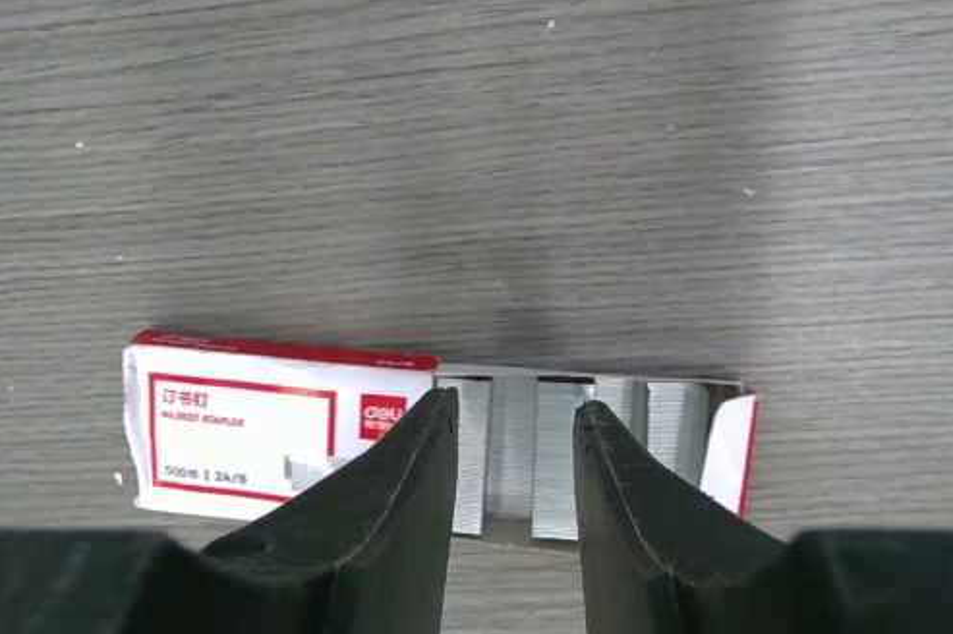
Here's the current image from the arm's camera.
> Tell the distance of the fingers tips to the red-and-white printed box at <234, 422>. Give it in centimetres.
6.2
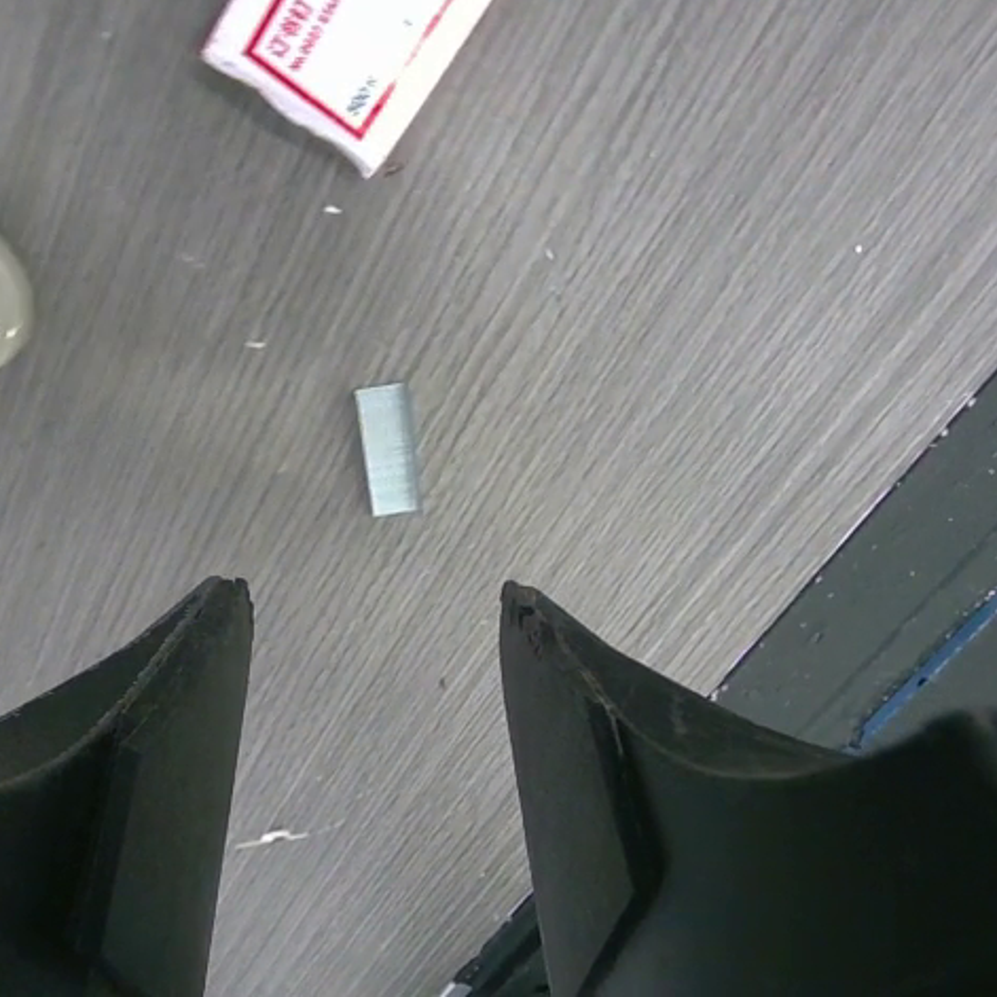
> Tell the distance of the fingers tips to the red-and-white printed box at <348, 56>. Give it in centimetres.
9.9
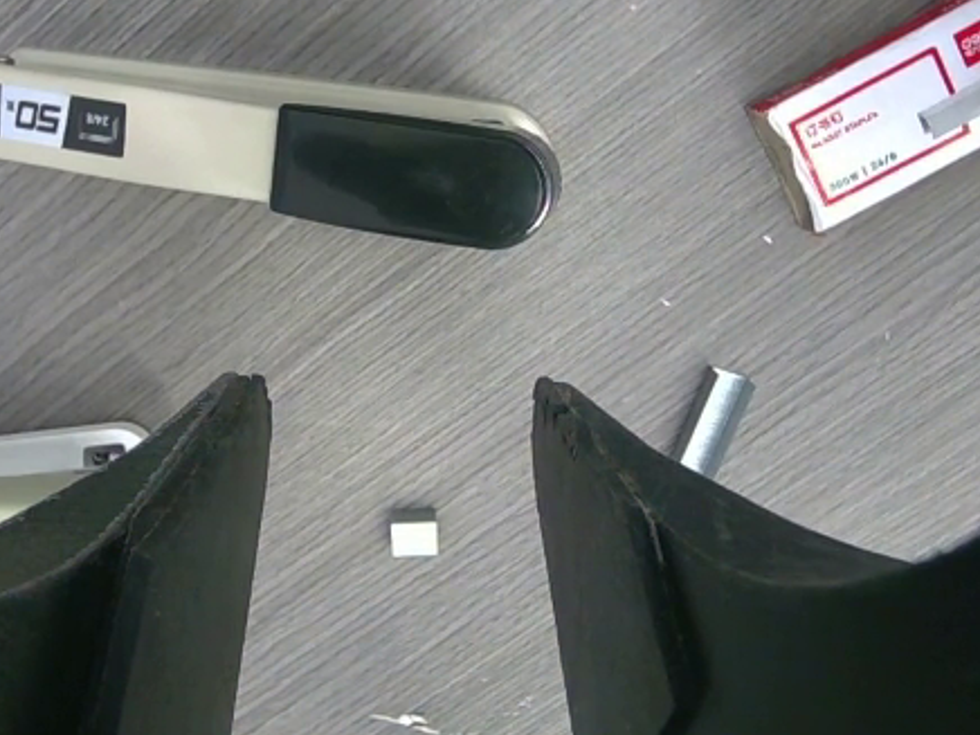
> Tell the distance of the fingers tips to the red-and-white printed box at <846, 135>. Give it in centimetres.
16.2
